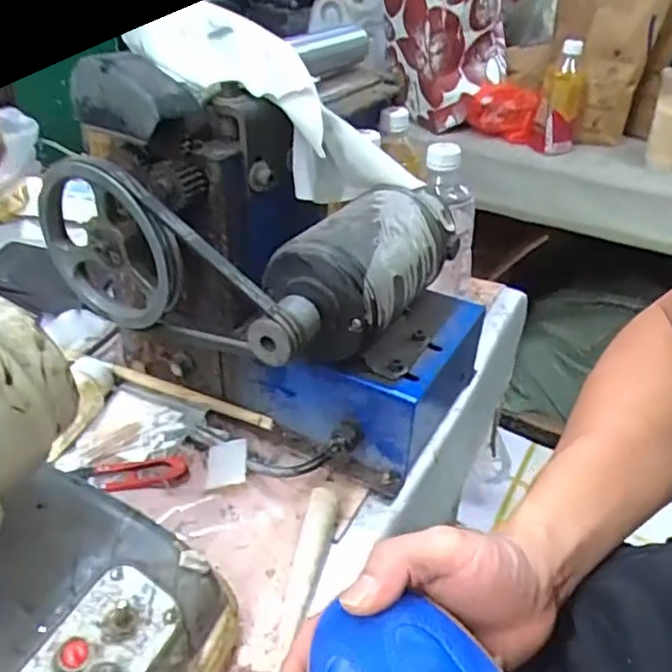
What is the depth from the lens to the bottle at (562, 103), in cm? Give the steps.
Edges: (564, 39), (564, 152)
True span across the line of sight ~ 18.9 cm
Span in the image = 152 - 39 = 113 px
Focal length ~ 610 px
Distance = focal length * true span / span in the image = 610 * 18.9 / 113 = 102.0 cm
